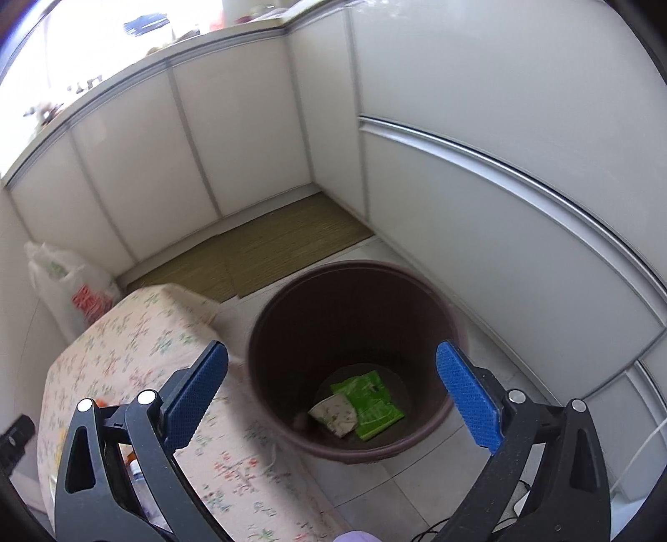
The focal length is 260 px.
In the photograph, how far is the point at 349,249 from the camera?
0.824 m

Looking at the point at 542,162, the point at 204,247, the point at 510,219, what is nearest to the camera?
the point at 542,162

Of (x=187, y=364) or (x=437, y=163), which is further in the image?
(x=437, y=163)

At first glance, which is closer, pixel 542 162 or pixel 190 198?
pixel 542 162

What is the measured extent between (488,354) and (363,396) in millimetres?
309

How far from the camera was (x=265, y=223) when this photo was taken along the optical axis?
1005 millimetres

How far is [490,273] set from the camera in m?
0.408

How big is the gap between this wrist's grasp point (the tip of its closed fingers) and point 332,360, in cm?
39.2

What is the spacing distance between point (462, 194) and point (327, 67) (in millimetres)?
497

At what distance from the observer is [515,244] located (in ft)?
1.082

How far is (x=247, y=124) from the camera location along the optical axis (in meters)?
0.755

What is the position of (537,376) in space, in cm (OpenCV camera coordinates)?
(40.2, 20.5, 35.6)

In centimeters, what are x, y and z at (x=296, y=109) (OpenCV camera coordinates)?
(-13.6, -59.4, 80.4)

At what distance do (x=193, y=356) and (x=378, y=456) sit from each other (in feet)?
0.928

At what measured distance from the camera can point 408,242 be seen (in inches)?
24.52

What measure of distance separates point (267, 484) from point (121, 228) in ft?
3.142

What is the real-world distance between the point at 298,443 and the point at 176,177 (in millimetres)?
887

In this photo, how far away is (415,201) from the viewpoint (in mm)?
523

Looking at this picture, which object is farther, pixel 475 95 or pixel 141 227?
pixel 141 227

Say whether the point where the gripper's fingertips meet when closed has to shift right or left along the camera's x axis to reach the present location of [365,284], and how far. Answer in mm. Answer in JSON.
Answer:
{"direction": "right", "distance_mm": 46}

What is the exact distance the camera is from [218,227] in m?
0.959

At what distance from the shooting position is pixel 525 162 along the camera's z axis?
9.93 inches

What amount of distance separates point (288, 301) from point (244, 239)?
0.680m

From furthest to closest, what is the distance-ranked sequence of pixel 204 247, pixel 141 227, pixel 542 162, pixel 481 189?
pixel 204 247 > pixel 141 227 > pixel 481 189 > pixel 542 162

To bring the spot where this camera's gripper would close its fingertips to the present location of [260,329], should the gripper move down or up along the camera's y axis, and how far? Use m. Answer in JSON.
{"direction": "down", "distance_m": 0.036}

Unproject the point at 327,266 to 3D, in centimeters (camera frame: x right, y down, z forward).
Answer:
(-0.8, -0.8, 36.5)

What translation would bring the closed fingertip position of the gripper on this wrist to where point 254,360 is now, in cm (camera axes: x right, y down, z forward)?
(-9.4, 6.7, 15.3)
